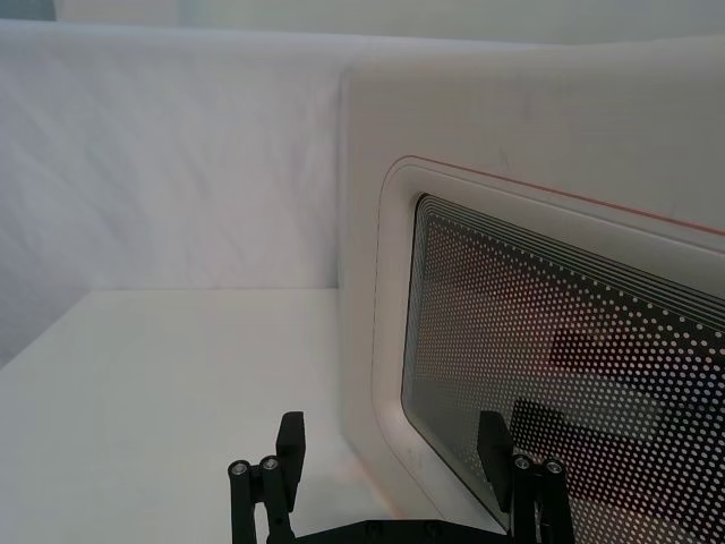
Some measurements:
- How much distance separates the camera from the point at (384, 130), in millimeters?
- About 209 millimeters from the camera.
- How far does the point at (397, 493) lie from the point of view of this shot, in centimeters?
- The point at (397, 493) sits about 27.3 centimeters away.
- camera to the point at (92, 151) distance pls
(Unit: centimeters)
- 47.9 centimeters or so.
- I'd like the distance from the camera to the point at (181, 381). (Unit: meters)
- I'd say 0.390 meters.
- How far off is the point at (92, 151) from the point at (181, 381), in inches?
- Close to 10.9 inches.
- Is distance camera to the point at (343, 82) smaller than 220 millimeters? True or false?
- false
